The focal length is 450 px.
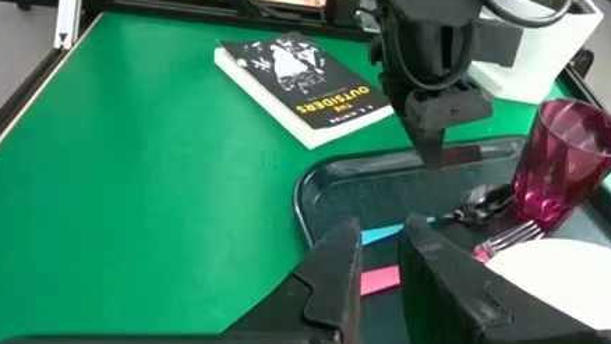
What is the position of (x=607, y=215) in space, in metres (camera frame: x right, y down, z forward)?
(0.330, 0.047, 0.468)

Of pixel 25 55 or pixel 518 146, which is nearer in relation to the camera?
pixel 518 146

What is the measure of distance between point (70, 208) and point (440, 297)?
416 millimetres

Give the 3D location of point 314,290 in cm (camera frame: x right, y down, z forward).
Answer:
(0.2, 1.8, 7.0)

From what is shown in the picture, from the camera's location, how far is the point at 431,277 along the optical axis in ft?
0.247

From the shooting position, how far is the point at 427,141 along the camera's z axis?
38.7 cm

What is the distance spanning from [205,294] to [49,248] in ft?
0.443

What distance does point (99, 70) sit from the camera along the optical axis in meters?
0.577

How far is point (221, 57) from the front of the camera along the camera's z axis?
1.960ft

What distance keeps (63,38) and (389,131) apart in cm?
43.5

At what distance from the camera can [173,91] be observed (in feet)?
1.831

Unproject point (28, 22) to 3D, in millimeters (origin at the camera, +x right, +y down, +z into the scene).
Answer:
(-1296, -704, 2236)

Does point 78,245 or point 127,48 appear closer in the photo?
point 78,245

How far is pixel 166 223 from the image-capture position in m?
0.417

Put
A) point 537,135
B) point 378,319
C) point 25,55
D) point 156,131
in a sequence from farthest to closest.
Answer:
point 25,55
point 156,131
point 537,135
point 378,319

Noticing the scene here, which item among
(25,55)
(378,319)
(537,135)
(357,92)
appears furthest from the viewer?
(25,55)

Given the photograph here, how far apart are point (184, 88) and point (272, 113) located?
0.116m

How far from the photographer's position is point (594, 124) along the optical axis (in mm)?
421

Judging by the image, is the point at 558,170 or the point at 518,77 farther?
the point at 518,77

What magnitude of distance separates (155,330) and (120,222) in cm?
11.2

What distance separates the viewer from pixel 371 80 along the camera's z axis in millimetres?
622

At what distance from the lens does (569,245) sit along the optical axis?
0.381 meters

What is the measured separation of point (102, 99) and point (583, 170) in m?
0.507
